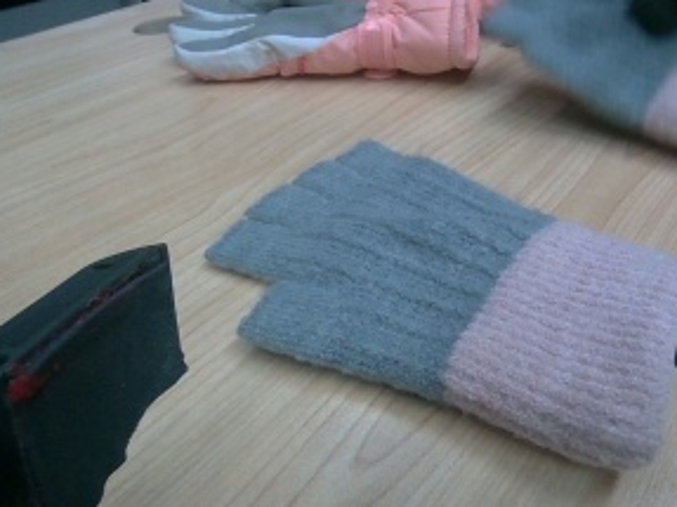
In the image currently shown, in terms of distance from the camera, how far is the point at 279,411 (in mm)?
147

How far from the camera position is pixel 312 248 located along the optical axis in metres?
0.184

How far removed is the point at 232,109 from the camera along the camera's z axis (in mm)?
304

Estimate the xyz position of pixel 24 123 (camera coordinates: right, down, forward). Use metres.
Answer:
(-0.184, -0.077, 0.315)

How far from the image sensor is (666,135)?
22.0 cm

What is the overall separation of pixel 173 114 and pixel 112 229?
0.109m

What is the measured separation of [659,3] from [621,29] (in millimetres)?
18

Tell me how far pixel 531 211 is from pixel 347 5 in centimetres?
19.7

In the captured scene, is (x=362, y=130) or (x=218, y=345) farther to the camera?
(x=362, y=130)

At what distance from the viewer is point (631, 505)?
0.116 metres

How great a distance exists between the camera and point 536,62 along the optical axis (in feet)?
0.808

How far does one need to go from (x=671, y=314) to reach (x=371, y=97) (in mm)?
214

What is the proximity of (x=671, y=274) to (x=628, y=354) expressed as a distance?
36 mm

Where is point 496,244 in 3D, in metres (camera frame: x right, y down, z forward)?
(0.053, -0.003, 0.169)

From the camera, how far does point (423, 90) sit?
299mm

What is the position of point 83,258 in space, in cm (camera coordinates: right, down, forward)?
(-10.0, 0.2, 21.0)

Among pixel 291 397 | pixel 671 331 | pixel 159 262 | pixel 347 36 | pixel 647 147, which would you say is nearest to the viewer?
pixel 159 262

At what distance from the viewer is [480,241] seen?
0.171 meters

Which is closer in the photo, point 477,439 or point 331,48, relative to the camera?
point 477,439

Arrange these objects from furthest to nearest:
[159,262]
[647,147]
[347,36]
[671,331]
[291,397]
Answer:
[347,36], [647,147], [291,397], [671,331], [159,262]

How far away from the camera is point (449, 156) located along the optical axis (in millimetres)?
241

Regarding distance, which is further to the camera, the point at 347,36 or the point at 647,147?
the point at 347,36

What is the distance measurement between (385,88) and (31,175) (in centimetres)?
19.5
